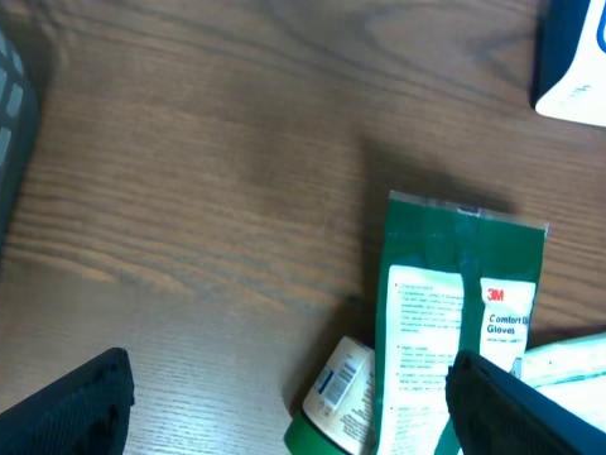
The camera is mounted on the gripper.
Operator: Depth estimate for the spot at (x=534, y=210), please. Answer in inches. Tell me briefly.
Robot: The depth is 13.9 inches.
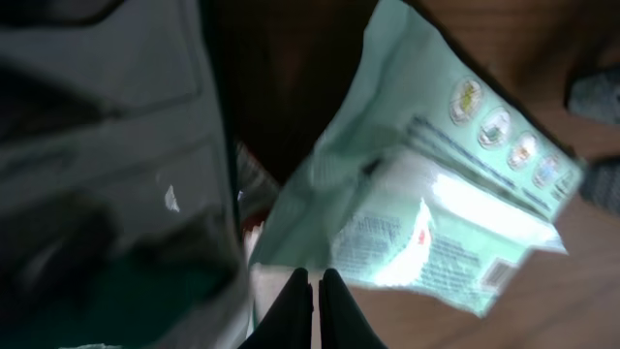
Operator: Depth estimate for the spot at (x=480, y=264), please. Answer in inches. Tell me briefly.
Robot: The depth is 4.7 inches.
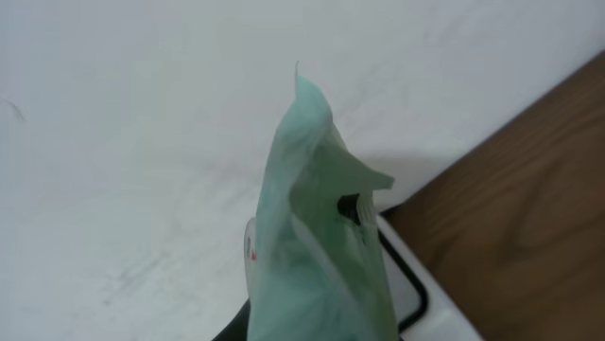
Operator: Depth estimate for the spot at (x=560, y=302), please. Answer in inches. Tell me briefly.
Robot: The depth is 8.8 inches.
